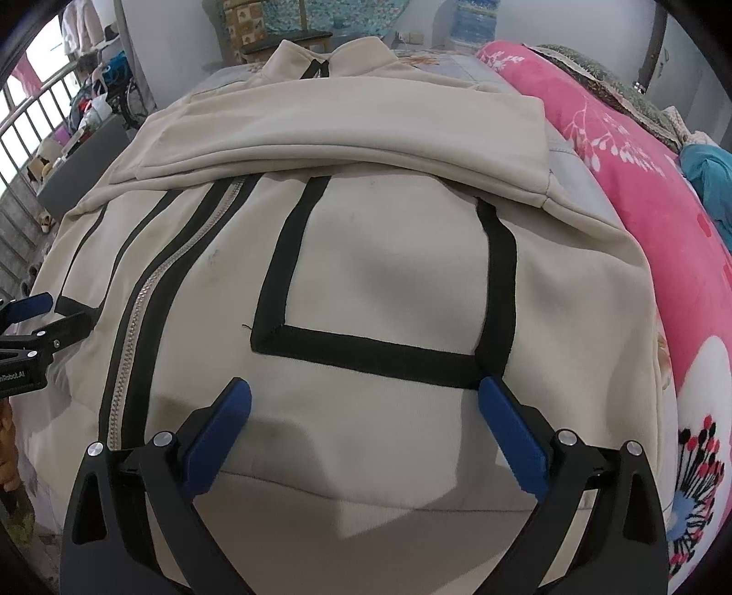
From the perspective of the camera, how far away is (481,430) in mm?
99

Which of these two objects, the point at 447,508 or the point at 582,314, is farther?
the point at 582,314

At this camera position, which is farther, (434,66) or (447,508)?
(434,66)

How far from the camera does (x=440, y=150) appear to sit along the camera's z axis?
0.472 ft

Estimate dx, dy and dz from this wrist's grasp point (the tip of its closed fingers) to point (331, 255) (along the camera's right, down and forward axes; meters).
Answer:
(-0.017, -0.059, 0.006)

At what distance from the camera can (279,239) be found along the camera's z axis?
14.4cm

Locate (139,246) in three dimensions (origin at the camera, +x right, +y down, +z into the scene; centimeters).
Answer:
(-14.8, -3.7, 14.0)

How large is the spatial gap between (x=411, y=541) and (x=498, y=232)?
0.145 meters

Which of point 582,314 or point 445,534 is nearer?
point 445,534

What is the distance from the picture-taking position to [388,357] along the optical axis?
0.116 m

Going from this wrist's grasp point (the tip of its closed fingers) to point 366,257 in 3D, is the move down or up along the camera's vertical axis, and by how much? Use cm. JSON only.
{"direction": "up", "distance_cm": 5.8}

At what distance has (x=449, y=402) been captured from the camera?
10.7 centimetres

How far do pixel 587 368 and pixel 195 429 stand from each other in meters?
0.159

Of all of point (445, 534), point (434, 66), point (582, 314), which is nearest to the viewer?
point (445, 534)

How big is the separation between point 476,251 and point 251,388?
11.7cm

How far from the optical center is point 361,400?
0.110 metres

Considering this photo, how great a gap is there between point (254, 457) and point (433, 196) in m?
0.154

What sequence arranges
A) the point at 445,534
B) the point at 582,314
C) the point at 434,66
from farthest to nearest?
the point at 434,66 > the point at 582,314 > the point at 445,534

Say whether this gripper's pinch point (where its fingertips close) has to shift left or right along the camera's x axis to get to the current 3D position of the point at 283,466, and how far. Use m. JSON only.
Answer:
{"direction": "left", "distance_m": 0.032}

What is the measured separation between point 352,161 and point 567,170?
0.590 ft

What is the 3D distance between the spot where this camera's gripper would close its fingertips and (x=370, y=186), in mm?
107

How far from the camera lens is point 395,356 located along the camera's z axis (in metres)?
0.116

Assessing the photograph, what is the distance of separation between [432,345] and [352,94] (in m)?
0.240

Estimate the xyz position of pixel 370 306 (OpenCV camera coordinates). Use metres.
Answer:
(0.004, 0.002, 0.123)

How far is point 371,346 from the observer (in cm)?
11.8

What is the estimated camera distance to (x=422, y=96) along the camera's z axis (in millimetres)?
202

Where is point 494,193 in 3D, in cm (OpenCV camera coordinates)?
(7.9, -6.5, 14.6)
